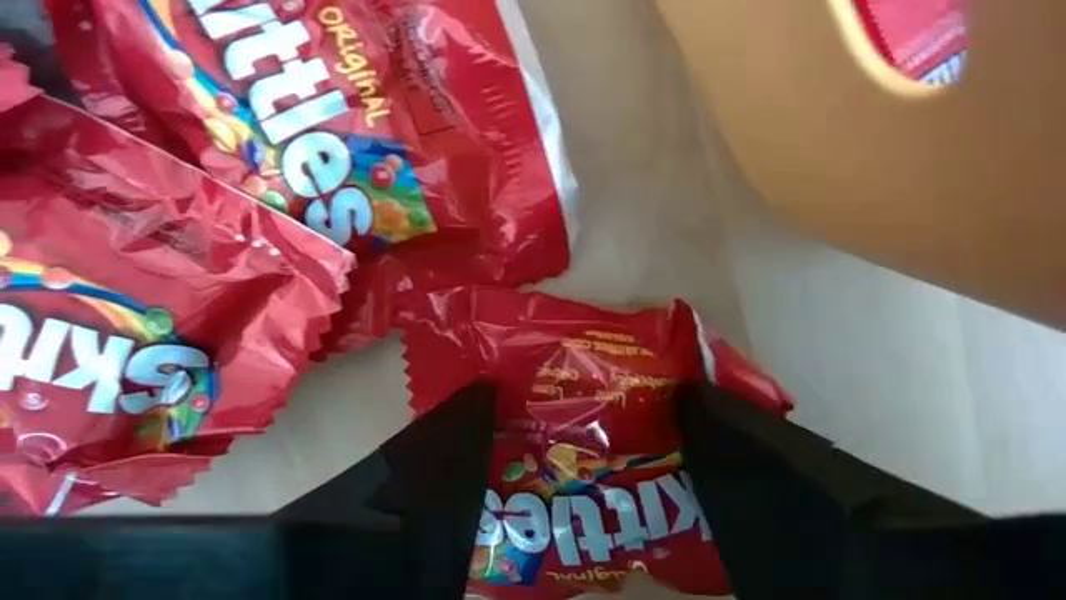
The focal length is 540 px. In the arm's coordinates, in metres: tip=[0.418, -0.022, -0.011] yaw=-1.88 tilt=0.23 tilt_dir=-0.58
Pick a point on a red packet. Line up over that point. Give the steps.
Red packet: pixel (593, 514)
Spot straight below the gripper: (587, 395)
Gap right in the picture ~ -0.002 m
Gap up in the picture ~ -0.014 m
Picture right, in the arm's axes = (cos(yaw), sin(yaw)) = (cos(-1.88), sin(-1.88)) = (-0.304, -0.953)
Picture up, in the arm's axes = (-sin(yaw), cos(yaw)) = (0.953, -0.304)
Move = gap right * picture right + gap up * picture up = -0.002 * (-0.304, -0.953) + (-0.014) * (0.953, -0.304) = (-0.013, 0.006) m
Goal = tip + move = (0.418, -0.022) + (-0.013, 0.006) = (0.405, -0.016) m
Length of the move = sqrt((-0.013)**2 + 0.006**2) = 0.014 m
Already lined up (within 0.02 m)? 0.014 < 0.02, so yes
